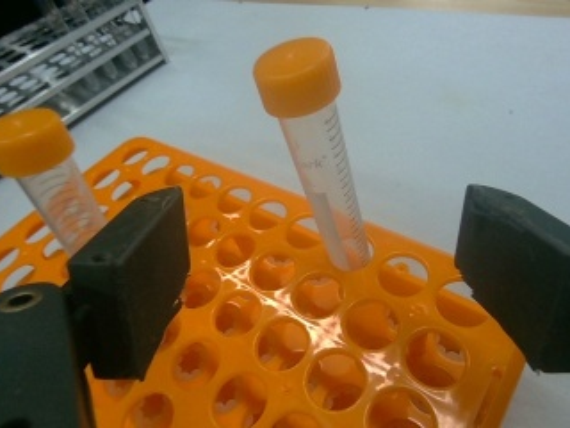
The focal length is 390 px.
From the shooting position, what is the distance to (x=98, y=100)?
406mm

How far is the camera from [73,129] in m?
0.391

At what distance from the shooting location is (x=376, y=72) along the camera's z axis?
329 millimetres

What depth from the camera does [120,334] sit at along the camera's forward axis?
0.231 feet

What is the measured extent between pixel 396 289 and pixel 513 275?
6.3 cm

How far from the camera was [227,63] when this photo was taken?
16.11 inches

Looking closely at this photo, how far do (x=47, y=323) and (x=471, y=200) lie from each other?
90 mm

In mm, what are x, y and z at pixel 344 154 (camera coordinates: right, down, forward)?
(18, -18, 115)

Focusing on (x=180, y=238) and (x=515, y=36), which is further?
(x=515, y=36)

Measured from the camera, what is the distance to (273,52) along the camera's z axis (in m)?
0.099

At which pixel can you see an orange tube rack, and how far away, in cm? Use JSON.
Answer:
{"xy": [293, 339], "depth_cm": 13.7}

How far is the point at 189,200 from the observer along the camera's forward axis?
19.7cm

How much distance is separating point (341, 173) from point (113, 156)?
18.0 cm

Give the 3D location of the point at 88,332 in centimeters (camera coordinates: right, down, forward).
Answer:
(-3.5, 2.1, 7.0)

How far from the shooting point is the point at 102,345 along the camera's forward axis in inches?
2.80

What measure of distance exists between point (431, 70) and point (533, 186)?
14.4cm

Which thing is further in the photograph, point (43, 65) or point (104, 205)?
point (43, 65)

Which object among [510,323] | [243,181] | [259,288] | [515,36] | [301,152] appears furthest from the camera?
[515,36]
